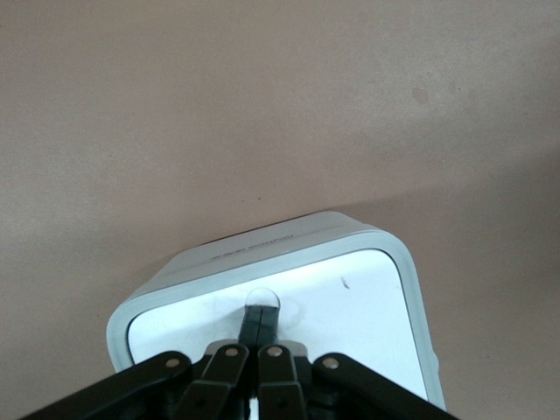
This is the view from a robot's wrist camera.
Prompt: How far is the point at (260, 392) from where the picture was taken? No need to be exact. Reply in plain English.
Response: Maybe 4 inches.

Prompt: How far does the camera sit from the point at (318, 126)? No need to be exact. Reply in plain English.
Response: Close to 10 inches.

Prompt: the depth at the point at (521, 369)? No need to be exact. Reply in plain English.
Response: Depth: 12 inches.

